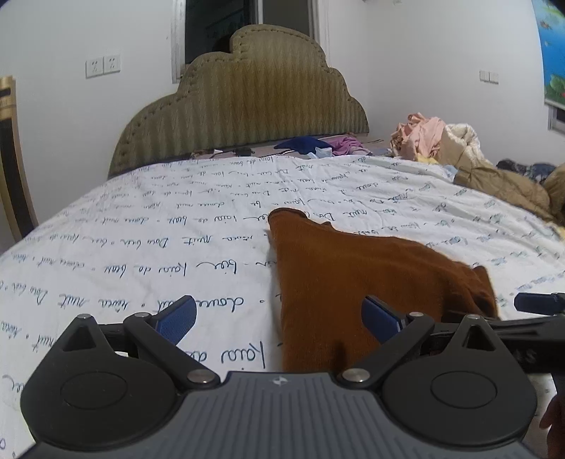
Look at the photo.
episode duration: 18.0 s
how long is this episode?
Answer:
18.0 s
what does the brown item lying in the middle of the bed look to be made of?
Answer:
soft fabric
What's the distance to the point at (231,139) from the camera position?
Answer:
Approximately 54.4 inches.
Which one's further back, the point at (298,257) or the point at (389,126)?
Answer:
The point at (389,126).
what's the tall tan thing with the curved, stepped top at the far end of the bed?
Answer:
a headboard
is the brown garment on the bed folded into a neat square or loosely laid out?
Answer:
It's loosely laid out on the bed.
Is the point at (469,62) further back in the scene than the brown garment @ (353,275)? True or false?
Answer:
True.
